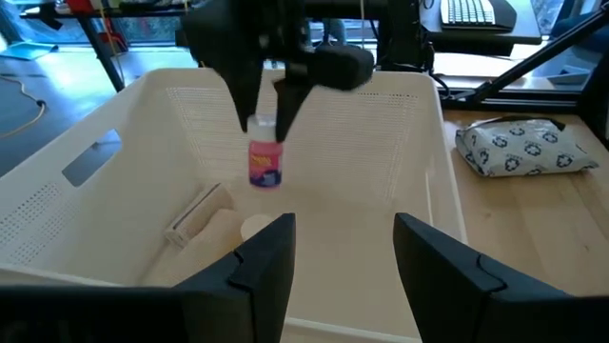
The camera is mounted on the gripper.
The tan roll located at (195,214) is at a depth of 428 millimetres.
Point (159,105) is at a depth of 421 millimetres.
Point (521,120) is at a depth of 579 millimetres.
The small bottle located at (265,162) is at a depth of 335 millimetres.
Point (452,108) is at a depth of 687 millimetres.
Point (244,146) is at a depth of 447 millimetres.
